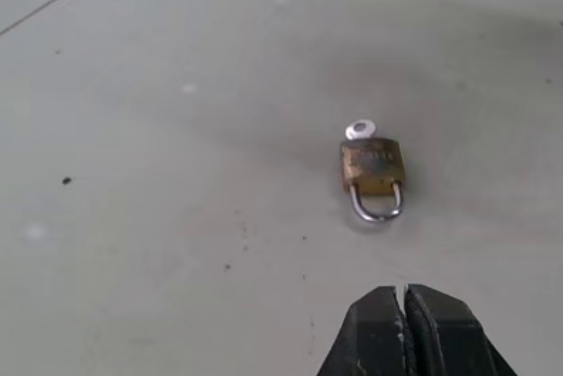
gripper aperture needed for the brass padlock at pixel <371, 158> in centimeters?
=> Looks like 2.3 centimeters.
